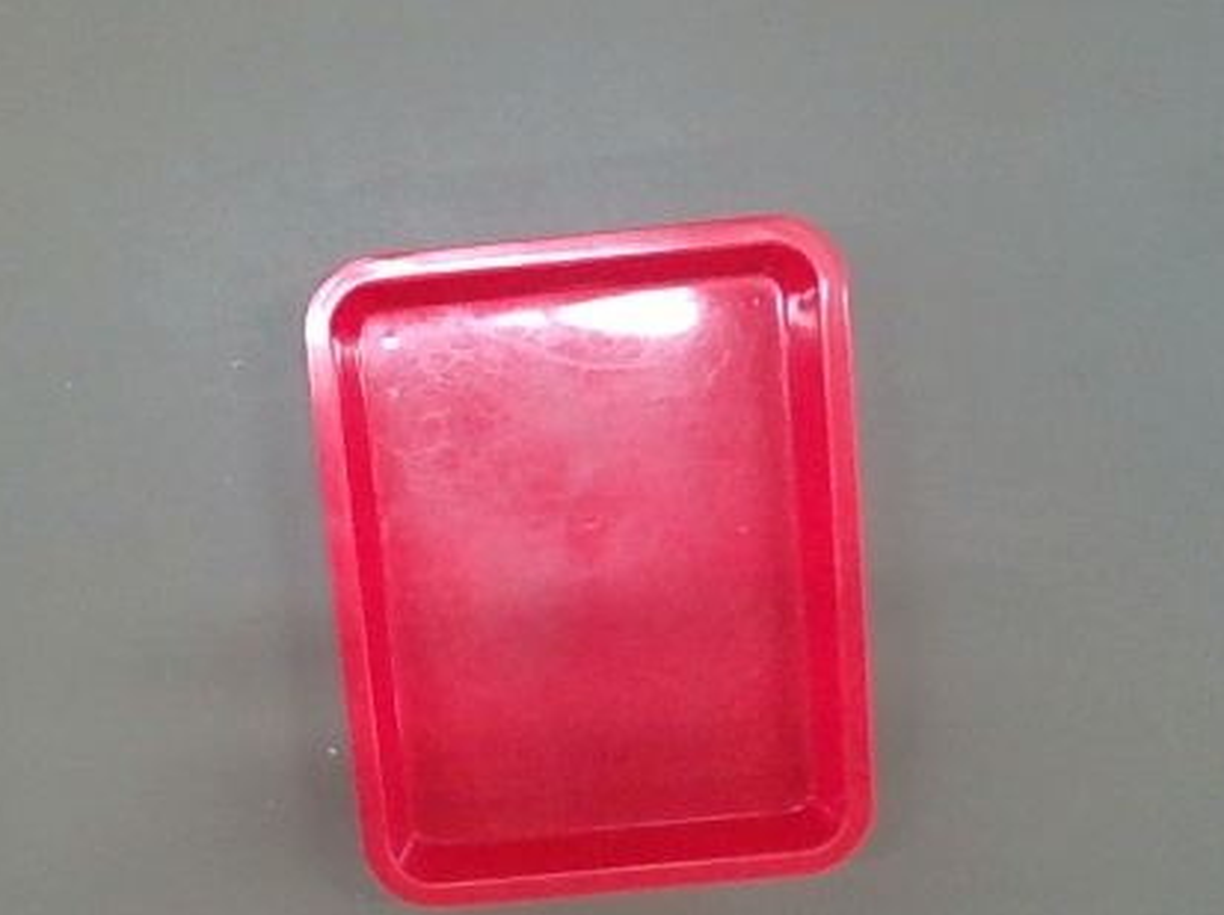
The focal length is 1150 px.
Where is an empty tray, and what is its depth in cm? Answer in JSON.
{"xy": [348, 596], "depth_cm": 57.4}
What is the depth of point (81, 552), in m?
0.605
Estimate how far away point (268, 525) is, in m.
0.601
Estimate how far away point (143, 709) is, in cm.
61.6
